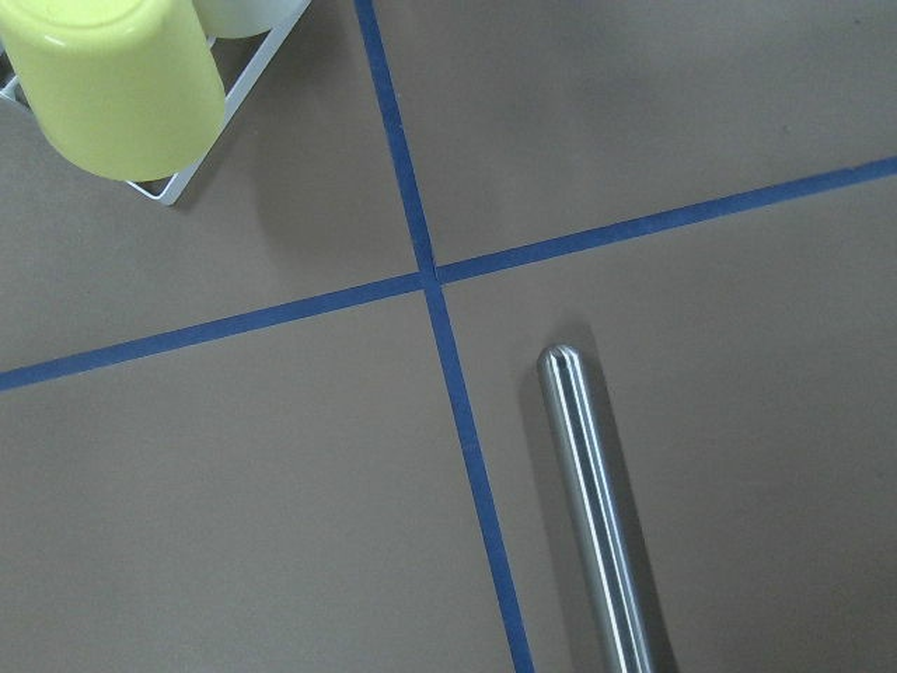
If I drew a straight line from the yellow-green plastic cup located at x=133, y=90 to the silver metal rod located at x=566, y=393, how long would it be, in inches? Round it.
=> 9 inches
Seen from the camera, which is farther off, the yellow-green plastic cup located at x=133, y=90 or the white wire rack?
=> the white wire rack
